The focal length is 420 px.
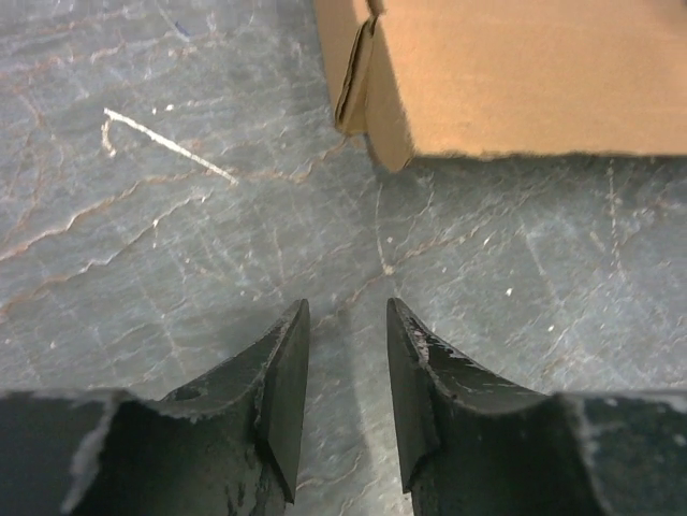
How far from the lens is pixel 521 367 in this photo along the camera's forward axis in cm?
18.8

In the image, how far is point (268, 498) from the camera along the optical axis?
0.08m

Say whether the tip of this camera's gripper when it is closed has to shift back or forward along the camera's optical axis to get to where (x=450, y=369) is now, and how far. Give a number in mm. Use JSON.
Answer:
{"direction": "back", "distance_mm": 62}

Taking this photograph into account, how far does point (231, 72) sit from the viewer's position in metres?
0.21

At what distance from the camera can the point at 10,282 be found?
15.7 centimetres

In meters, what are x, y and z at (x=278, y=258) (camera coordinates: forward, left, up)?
(0.182, 0.031, -0.001)

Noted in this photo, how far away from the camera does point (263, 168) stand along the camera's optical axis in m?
0.20

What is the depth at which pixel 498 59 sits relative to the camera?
0.15 meters

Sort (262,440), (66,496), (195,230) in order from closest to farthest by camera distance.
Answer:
1. (66,496)
2. (262,440)
3. (195,230)

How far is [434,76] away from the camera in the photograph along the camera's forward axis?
0.14 meters

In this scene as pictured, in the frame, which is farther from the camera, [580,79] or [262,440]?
[580,79]

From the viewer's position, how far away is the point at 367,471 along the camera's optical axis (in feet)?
0.52

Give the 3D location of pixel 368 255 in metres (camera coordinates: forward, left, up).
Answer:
(0.192, -0.008, 0.001)

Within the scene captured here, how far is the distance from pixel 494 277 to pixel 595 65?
9.8 centimetres

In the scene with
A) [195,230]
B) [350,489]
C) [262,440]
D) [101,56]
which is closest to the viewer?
[262,440]

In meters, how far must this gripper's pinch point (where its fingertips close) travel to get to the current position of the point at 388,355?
0.04

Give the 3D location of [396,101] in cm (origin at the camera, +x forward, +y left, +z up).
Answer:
(14.0, -1.6, 5.2)

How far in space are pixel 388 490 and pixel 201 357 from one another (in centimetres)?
8.8

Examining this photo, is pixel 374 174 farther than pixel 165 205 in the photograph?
Yes

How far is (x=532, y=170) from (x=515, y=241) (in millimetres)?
47

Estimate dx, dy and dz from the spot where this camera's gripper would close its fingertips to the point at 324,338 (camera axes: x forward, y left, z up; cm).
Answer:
(2.5, 0.8, -1.4)

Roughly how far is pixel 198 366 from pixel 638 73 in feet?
0.70

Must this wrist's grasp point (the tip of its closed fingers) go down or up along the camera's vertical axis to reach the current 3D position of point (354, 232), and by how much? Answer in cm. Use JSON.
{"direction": "up", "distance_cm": 3.1}

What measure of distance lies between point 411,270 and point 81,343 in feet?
0.45

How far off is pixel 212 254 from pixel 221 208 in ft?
0.07

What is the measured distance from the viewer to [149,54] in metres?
0.21
